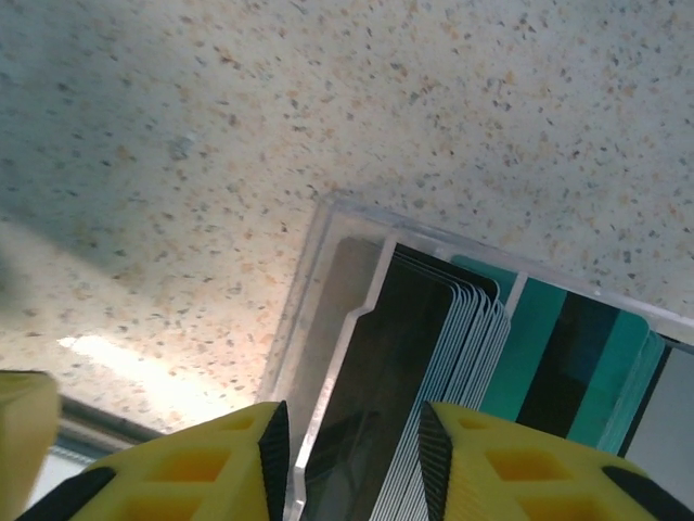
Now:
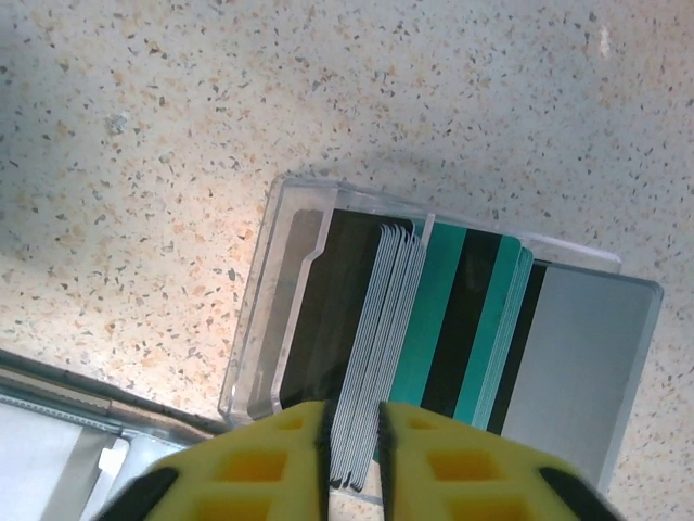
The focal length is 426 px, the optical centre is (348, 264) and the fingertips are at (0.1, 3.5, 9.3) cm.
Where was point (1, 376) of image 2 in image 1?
[65, 427]
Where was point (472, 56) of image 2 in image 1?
[614, 57]
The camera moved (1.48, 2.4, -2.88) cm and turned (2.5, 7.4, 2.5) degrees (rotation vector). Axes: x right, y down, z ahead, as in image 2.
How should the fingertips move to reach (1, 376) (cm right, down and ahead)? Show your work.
Match in image 1: (65, 427)
Lens distortion: small
Without the rotation = (65, 427) rotated by (-2.5, -7.4, -2.5) degrees = (-20, 482)
Parallax in y = 482 - 376 = 106 px
Pixels from centre = 482 - 264 = 218 px
Depth = (focal length * move down - pixels from centre * move ahead) / parallax = (426 * 2.4 - 218 * (-2.88)) / 106 = (1022.4 - (-627.84)) / 106 = 1650.24 / 106 = 15.6 cm
Right of the camera: about -12.9 cm
Down from the camera: about 4.1 cm
From the fingertips = (right, down, depth) - fingertips = (-12.9, 4.1, 15.6) - (0.1, 3.5, 9.3) = (-13.0, 0.6, 6.3) cm
Between the fingers? no
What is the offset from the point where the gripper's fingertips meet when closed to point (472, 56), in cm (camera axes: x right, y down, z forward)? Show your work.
Match in image 1: (614, 57)
Lens distortion: small
Without the rotation = (614, 57) rotated by (-2.5, -7.4, -2.5) degrees = (531, 83)
Parallax in x = 531 - 472 = 59 px
Pixels from centre = 531 - 348 = 183 px
Depth = (focal length * move right - pixels from centre * move ahead) / parallax = (426 * 1.48 - 183 * (-2.88)) / 59 = (630.48 - (-527.04)) / 59 = 1157.52 / 59 = 19.6 cm
Right of the camera = (x - centre x) * depth / focal length = (472 - 348) * 19.6 / 426 = 5.7 cm
Down from the camera = (y - centre y) * depth / focal length = (56 - 264) * 19.6 / 426 = -9.6 cm
From the fingertips = (right, down, depth) - fingertips = (5.7, -9.6, 19.6) - (0.1, 3.5, 9.3) = (5.6, -13.1, 10.3) cm
Between the fingers? no
